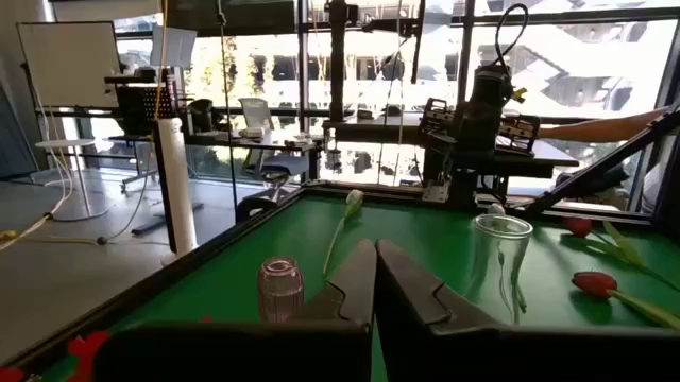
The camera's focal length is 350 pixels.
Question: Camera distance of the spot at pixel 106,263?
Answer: Approximately 221 cm

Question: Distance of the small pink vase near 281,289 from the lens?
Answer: Approximately 32 cm

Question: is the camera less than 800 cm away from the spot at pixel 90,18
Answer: Yes

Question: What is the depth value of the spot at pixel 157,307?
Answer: Approximately 40 cm

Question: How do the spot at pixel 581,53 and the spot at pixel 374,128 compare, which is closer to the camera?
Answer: The spot at pixel 374,128

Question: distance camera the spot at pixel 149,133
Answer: Approximately 225 cm

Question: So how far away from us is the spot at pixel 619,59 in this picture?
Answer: Approximately 287 cm

